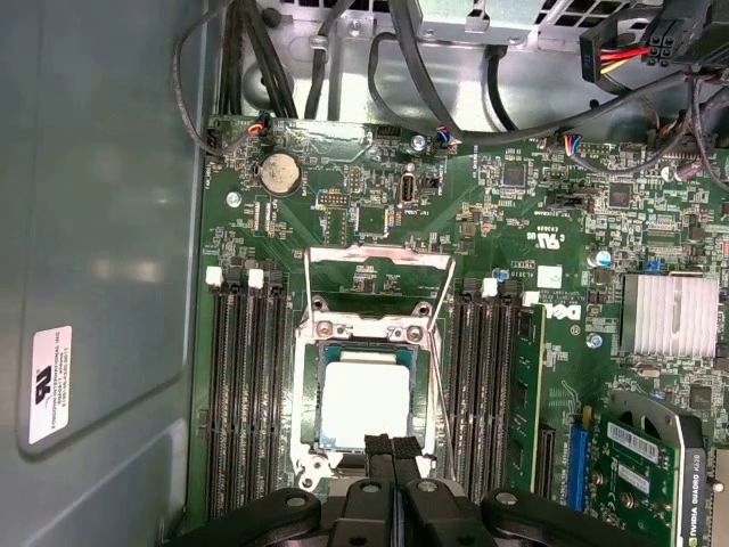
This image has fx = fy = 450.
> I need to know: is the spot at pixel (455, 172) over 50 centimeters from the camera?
no
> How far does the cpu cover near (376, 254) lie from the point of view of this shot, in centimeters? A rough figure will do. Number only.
23
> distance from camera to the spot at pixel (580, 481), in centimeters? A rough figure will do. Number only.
23
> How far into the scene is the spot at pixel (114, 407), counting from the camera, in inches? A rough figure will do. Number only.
6
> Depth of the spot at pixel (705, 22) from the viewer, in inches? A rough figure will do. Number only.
7
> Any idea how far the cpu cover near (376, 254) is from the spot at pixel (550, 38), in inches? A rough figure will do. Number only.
6
